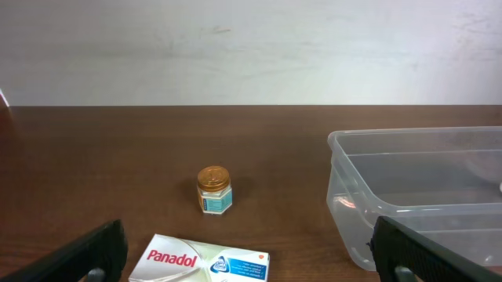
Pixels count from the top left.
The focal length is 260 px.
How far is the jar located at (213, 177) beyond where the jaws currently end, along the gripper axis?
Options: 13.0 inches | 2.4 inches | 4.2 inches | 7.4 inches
7.4 inches
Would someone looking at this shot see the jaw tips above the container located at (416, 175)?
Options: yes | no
no
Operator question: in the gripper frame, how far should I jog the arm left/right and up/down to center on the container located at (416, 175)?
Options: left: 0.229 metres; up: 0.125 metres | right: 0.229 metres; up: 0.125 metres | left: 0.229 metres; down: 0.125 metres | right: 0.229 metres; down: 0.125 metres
right: 0.229 metres; down: 0.125 metres
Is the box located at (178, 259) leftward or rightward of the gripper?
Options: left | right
left
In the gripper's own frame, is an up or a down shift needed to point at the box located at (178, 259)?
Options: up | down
down
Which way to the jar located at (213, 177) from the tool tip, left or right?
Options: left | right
left
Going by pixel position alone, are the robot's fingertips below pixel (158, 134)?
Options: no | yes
yes
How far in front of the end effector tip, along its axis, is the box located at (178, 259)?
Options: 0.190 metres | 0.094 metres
0.094 metres
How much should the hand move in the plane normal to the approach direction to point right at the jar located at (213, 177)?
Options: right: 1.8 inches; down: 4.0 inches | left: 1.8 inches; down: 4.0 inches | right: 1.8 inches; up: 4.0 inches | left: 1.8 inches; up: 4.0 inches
left: 1.8 inches; down: 4.0 inches
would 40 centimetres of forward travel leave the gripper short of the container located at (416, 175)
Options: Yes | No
No
